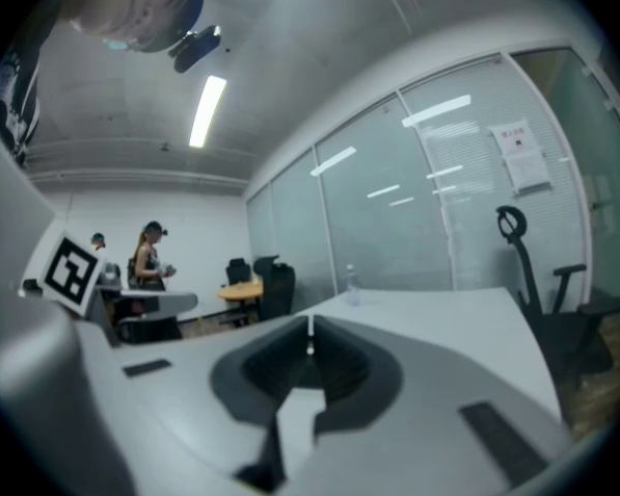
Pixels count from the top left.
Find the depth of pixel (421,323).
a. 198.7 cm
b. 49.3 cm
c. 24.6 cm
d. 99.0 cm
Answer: b
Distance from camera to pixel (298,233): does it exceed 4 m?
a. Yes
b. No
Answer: b
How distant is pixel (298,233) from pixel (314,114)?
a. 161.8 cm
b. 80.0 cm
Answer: a
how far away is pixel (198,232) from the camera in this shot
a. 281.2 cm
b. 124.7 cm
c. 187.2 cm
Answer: a
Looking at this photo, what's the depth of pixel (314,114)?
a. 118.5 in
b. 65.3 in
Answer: b
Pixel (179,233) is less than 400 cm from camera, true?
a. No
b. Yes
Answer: b
